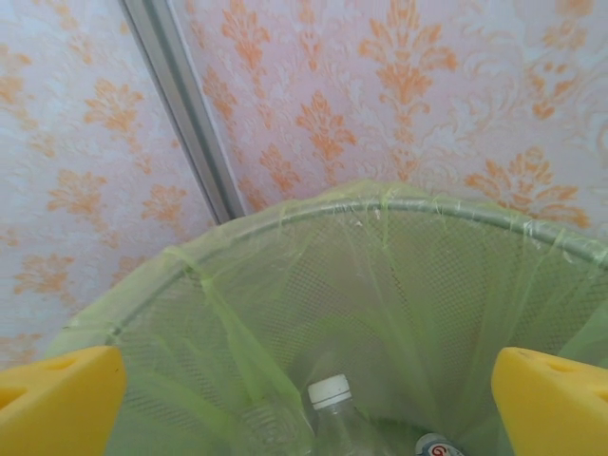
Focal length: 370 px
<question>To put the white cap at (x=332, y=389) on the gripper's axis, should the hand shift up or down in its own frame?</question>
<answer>Down</answer>
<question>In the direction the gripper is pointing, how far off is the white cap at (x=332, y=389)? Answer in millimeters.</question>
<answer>Approximately 130 mm</answer>
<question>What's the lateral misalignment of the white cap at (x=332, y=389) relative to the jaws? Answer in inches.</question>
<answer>0.7 in right</answer>
